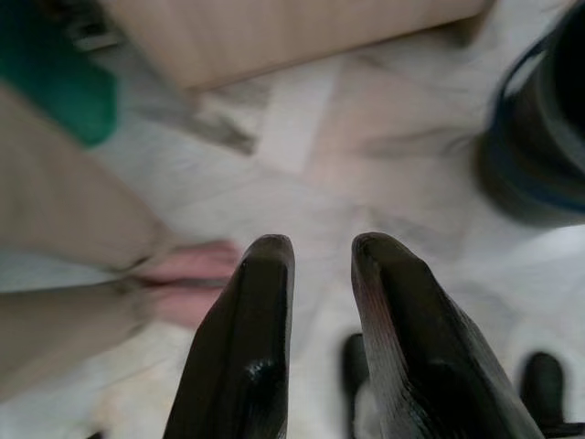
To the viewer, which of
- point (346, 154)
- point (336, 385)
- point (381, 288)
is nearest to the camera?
point (381, 288)

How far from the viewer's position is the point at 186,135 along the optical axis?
80.1 cm

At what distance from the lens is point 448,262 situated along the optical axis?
680 mm

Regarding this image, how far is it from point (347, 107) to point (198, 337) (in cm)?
76.5

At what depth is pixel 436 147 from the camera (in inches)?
30.07

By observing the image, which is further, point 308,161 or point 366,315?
point 308,161

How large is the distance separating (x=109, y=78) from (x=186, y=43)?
0.367m

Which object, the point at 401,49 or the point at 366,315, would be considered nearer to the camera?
the point at 366,315

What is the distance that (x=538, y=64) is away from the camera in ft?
1.365

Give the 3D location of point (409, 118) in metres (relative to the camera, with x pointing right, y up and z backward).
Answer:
(0.233, 0.212, -0.776)

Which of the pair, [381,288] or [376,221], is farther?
[376,221]

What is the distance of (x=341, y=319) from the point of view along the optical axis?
66.8 centimetres

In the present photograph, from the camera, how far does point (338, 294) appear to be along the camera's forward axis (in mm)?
677

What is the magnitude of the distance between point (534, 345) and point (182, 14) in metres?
0.746

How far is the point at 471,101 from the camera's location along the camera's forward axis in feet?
2.561

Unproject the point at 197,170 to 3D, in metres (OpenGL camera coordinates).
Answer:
(-0.206, 0.105, -0.785)

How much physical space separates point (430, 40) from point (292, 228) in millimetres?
504

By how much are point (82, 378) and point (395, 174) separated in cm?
73.1

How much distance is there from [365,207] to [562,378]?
42.0 centimetres

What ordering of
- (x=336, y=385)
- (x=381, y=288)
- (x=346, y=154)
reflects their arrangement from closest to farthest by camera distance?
1. (x=381, y=288)
2. (x=336, y=385)
3. (x=346, y=154)

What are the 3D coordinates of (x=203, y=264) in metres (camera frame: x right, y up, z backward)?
(-0.167, -0.079, -0.677)

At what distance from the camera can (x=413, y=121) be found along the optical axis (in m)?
0.776

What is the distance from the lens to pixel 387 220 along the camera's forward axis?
714mm
